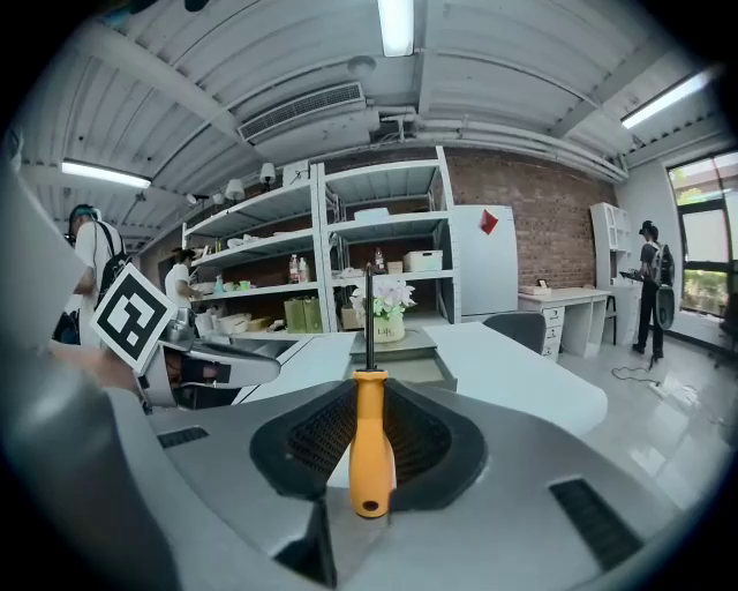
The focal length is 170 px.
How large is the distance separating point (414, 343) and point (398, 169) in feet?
4.213

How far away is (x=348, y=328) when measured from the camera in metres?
1.319

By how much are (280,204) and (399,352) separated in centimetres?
177.5

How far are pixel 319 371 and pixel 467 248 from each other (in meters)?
1.278

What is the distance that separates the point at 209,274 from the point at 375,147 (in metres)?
2.830

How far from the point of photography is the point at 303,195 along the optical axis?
1.419 meters

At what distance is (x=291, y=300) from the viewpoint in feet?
4.556

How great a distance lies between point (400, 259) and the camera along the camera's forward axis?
5.911 ft

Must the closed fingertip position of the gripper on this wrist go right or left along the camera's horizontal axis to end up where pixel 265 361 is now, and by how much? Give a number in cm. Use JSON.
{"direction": "left", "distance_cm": 10.9}

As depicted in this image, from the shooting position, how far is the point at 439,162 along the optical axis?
1.073m

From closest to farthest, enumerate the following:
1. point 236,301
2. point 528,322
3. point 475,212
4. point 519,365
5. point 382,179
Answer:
point 519,365 → point 528,322 → point 475,212 → point 382,179 → point 236,301

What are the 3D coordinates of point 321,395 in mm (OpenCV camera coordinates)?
(-25, 52, 81)

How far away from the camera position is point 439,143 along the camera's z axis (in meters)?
1.570

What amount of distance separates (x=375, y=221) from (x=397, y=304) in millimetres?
911

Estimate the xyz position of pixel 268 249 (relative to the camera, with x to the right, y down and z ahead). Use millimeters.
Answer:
(-1050, -463, 1627)

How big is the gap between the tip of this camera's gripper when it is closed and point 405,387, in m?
0.030

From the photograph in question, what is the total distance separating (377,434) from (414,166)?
1.499 metres

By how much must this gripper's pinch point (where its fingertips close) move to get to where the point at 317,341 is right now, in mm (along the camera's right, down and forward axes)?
(-214, 143, 604)

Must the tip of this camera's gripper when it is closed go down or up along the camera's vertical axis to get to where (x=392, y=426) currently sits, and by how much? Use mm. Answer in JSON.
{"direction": "down", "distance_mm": 30}

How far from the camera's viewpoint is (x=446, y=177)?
1083 mm

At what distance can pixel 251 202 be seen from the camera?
4.307 feet

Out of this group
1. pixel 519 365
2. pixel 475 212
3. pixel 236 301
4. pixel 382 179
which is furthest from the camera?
pixel 236 301

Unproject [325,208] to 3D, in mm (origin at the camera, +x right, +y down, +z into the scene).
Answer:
(-342, -671, 1254)

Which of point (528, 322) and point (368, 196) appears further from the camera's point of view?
point (368, 196)

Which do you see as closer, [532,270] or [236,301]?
[532,270]

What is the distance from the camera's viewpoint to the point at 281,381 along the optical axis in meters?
0.406

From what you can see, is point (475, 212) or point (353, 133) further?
point (353, 133)
